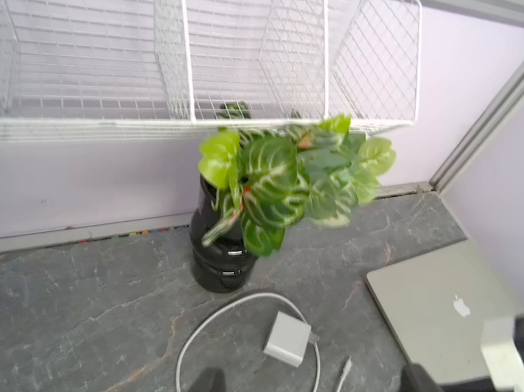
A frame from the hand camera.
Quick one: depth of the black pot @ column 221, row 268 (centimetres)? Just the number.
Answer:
42.7
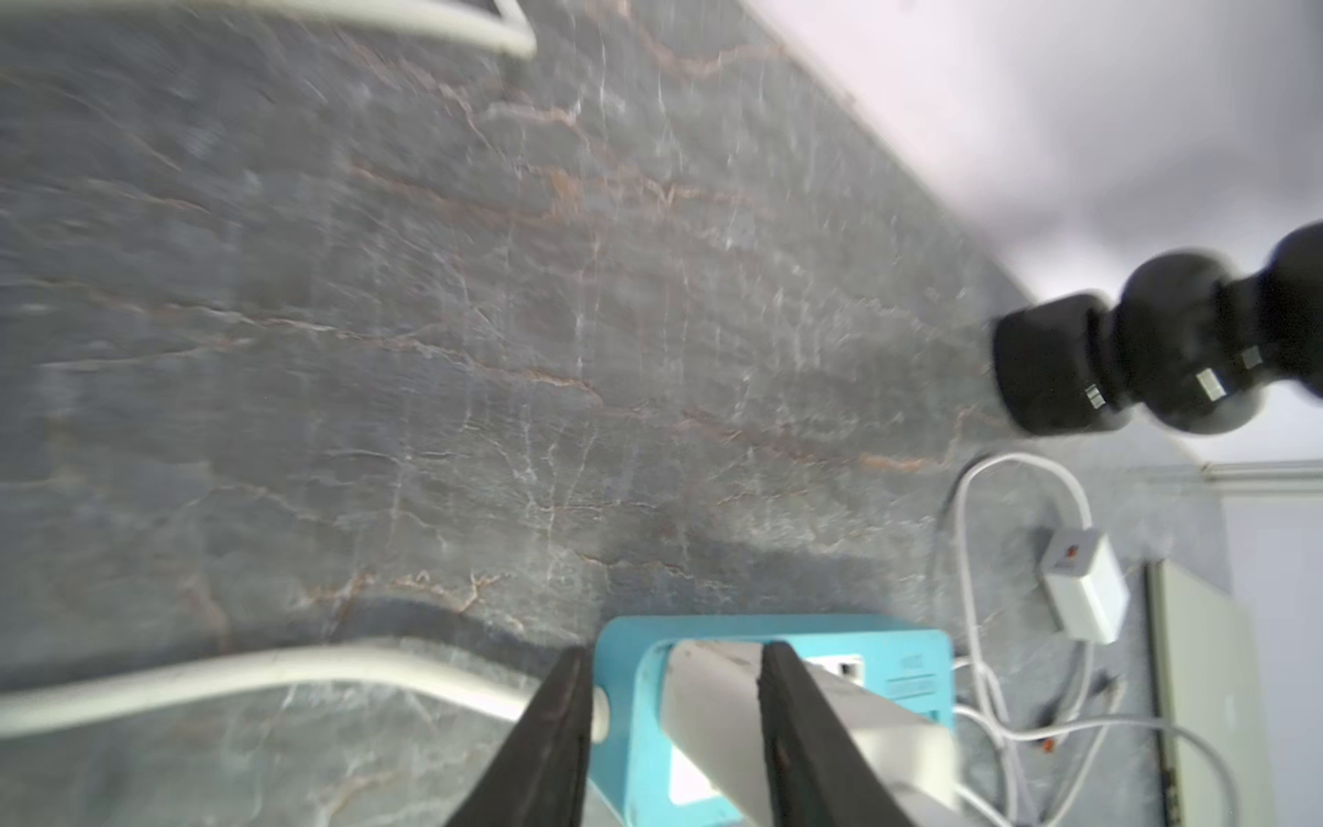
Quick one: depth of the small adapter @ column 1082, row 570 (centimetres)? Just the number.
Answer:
30.4
